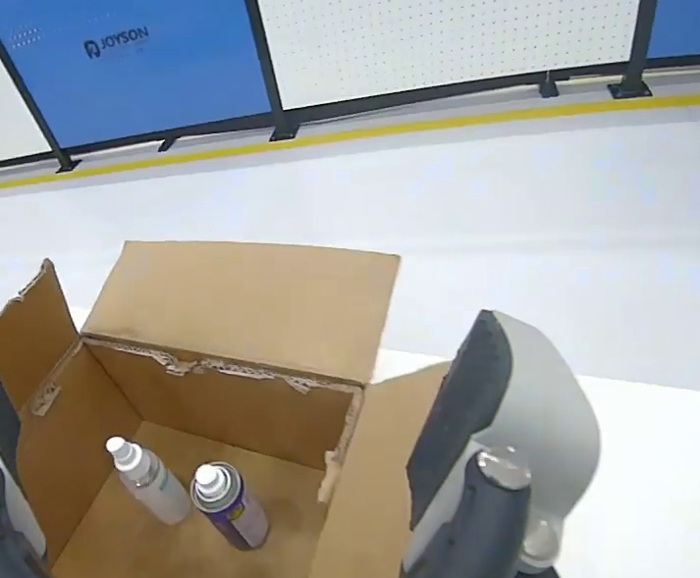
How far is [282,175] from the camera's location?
2.189 metres

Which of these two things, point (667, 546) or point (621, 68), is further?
point (621, 68)

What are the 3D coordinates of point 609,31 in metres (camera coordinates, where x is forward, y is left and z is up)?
(2.011, -0.994, 0.977)

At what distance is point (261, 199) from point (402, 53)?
0.893 metres

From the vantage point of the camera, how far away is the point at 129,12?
2.095 m

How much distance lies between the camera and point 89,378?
441 mm

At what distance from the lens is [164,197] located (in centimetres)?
221.3

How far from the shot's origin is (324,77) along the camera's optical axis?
7.418 feet

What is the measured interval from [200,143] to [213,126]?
18.3 centimetres

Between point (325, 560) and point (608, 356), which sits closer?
point (325, 560)

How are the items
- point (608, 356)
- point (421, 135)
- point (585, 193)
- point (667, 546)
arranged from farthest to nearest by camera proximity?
1. point (421, 135)
2. point (585, 193)
3. point (608, 356)
4. point (667, 546)

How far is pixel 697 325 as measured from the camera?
1301mm

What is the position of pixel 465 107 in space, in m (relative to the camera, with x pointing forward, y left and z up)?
(2.323, -0.524, 0.807)

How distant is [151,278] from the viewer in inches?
18.34

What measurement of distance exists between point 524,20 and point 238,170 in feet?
4.442

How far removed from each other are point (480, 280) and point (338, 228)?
1.828 feet

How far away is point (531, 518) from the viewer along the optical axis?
0.085m

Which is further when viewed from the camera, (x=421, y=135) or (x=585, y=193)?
(x=421, y=135)

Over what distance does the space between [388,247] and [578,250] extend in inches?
22.01

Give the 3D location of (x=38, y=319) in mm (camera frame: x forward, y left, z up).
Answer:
(395, 285, -33)

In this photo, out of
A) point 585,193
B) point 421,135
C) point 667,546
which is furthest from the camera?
point 421,135

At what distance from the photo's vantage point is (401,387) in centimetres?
35.2

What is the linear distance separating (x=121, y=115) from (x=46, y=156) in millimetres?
656
